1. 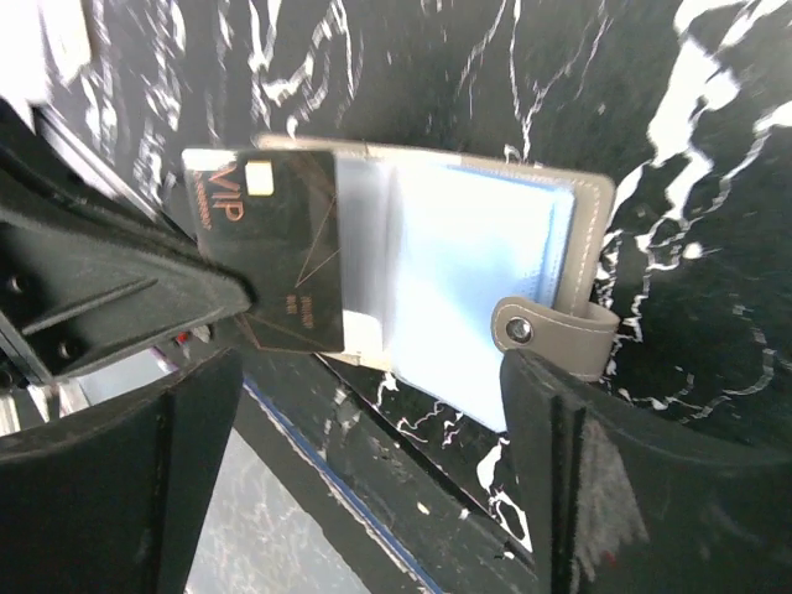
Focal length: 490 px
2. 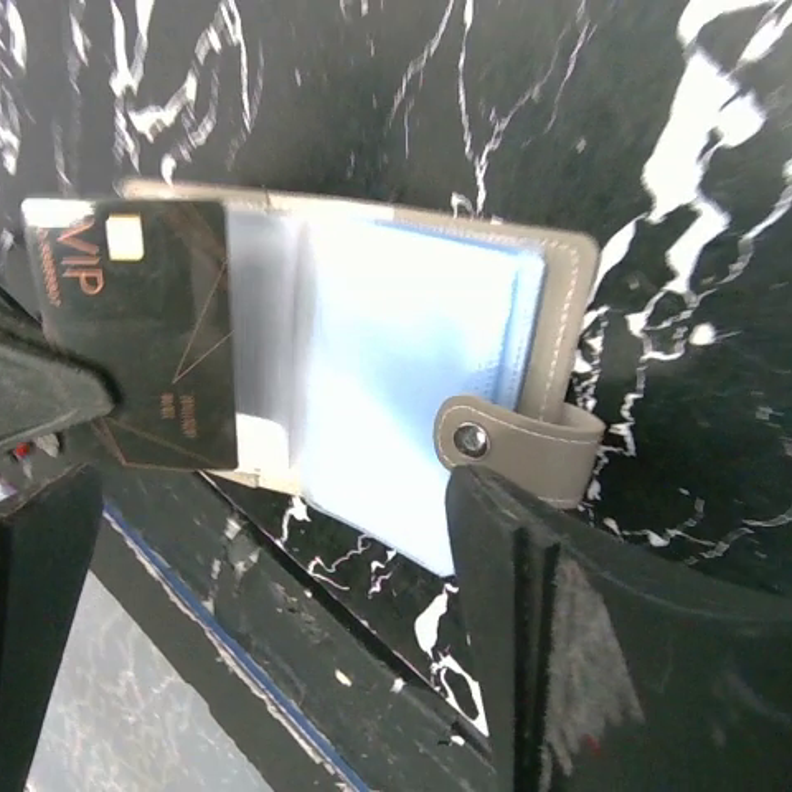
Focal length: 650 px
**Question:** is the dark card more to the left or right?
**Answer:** left

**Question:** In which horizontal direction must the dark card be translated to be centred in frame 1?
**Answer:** right

